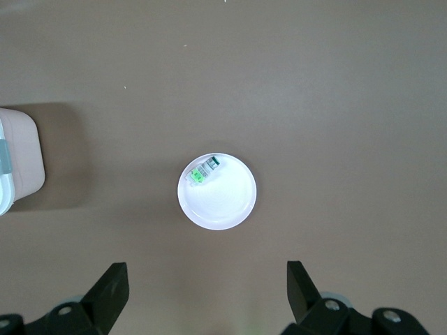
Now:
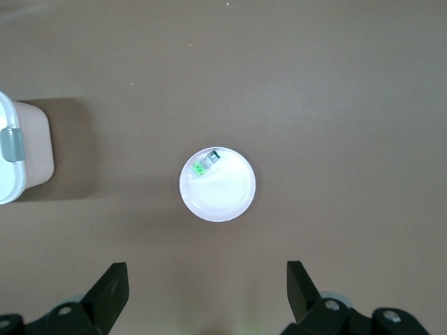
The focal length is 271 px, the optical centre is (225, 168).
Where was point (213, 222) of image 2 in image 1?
[213, 231]
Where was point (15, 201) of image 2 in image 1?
[4, 214]
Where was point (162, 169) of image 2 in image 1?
[159, 176]
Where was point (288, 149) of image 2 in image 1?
[290, 153]
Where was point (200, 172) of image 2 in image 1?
[199, 180]
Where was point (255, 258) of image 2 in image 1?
[257, 265]
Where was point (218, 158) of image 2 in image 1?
[218, 165]
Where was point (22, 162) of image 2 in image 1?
[9, 175]
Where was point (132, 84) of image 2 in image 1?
[125, 87]
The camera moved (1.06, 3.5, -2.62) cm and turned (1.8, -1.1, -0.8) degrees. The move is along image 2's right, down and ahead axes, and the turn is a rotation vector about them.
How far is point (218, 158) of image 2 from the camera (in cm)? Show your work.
Same point in image 1: (218, 165)
Lens distortion: small
With the camera's turn undone = (218, 165) rotated by (-1.8, 1.1, 0.8) degrees = (223, 173)
Disparity in y = 173 - 158 = 15 px
Pixels from centre = 173 - 168 = 5 px
Depth = (focal length * move down - pixels from centre * move ahead) / disparity = (271 * 3.5 - 5 * (-2.62)) / 15 = (948.5 - (-13.1)) / 15 = 961.6 / 15 = 64.1 cm
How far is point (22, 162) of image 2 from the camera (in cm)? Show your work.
Same point in image 1: (9, 175)
Lens distortion: small
With the camera's turn undone = (9, 175) rotated by (-1.8, 1.1, 0.8) degrees = (17, 180)
Disparity in y = 180 - 162 = 18 px
Pixels from centre = 180 - 168 = 12 px
Depth = (focal length * move down - pixels from centre * move ahead) / disparity = (271 * 3.5 - 12 * (-2.62)) / 18 = (948.5 - (-31.44)) / 18 = 979.94 / 18 = 54.4 cm
